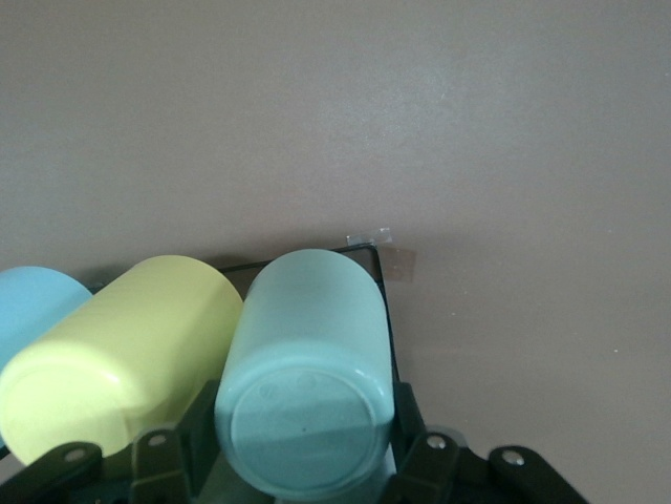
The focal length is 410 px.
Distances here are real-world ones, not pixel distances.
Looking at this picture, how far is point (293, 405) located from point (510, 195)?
0.715 feet

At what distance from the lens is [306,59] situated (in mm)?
264

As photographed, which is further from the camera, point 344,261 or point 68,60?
point 68,60

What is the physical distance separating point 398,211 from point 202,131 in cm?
14.4

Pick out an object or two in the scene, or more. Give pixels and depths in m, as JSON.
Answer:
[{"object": "sage-green cup", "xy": [305, 378], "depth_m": 0.119}]

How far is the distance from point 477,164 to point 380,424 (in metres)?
0.20

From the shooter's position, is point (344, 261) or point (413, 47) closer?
point (344, 261)

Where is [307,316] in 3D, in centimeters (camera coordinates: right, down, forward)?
(-1.0, 2.1, 13.7)

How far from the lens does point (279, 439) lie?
0.405 feet

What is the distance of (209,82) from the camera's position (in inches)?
10.57

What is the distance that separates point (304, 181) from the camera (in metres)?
0.28

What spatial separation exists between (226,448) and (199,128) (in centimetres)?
21.6

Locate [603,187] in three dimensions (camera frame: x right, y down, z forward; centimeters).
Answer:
(17.9, -4.5, 27.1)

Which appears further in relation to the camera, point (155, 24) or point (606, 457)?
point (606, 457)

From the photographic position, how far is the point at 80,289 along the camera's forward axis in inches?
7.62

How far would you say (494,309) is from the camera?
28.8 cm

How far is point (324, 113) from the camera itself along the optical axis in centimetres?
26.9

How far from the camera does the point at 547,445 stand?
0.999ft
